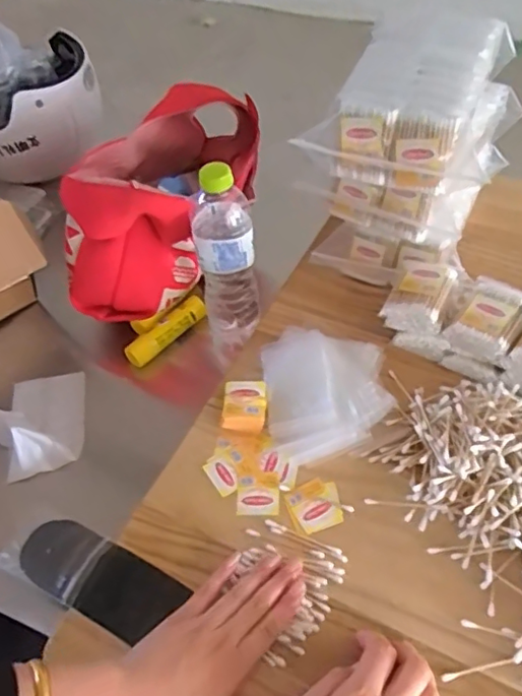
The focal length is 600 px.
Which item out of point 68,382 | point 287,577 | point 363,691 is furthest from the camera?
point 68,382

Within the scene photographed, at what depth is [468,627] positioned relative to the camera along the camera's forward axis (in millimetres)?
469

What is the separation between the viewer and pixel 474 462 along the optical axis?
0.520m

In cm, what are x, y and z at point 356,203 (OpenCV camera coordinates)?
(10.3, -15.3, 65.5)

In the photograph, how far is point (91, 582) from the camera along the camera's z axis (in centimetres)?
51.7

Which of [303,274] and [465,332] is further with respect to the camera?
[303,274]

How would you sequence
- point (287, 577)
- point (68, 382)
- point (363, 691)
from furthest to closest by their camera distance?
point (68, 382) → point (287, 577) → point (363, 691)

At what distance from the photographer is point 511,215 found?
2.551 ft

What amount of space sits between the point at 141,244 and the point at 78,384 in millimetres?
187

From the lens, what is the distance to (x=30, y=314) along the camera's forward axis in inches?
32.00

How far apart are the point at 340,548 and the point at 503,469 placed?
0.516ft

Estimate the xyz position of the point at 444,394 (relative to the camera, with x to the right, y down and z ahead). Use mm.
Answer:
(178, 47, 586)

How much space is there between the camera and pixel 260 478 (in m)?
0.567

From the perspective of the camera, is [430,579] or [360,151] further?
[360,151]

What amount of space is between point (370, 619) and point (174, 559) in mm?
175

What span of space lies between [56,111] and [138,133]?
7.19 inches

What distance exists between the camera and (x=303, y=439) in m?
0.579

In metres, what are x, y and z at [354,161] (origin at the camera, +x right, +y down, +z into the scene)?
(0.088, -0.175, 0.577)

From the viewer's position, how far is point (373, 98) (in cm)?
55.5

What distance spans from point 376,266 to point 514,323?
0.564ft

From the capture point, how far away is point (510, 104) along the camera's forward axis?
0.703m

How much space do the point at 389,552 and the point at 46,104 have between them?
708 millimetres
